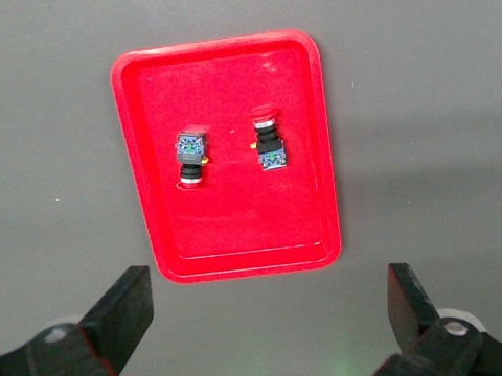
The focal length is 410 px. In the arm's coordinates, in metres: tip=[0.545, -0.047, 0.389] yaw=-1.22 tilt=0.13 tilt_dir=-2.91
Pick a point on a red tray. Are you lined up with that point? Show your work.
Red tray: at (231, 217)
Going straight down, the gripper lands at: (293, 119)
Offset right in the picture: about -0.094 m
Offset up in the picture: about -0.143 m
Picture right, in the arm's axes = (cos(yaw), sin(yaw)) = (cos(-1.22), sin(-1.22)) = (0.344, -0.939)
Picture up, in the arm's axes = (-sin(yaw), cos(yaw)) = (0.939, 0.344)
Move = offset right * picture right + offset up * picture up = -0.094 * (0.344, -0.939) + (-0.143) * (0.939, 0.344) = (-0.167, 0.039) m
Goal = tip + move = (0.545, -0.047) + (-0.167, 0.039) = (0.378, -0.008) m
Length of the move = sqrt((-0.167)^2 + 0.039^2) = 0.171 m
Lined up (within 0.02 m)? 0.171 >= 0.02, so no
